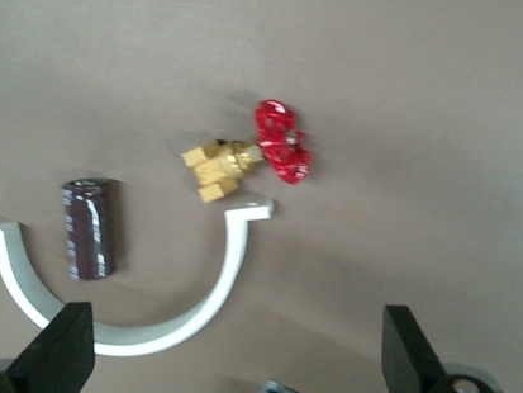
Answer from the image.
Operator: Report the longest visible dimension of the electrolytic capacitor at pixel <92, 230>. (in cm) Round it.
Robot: 6 cm.
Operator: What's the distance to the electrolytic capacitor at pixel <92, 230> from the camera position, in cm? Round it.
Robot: 31 cm.
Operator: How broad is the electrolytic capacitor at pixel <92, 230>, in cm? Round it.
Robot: 3 cm.
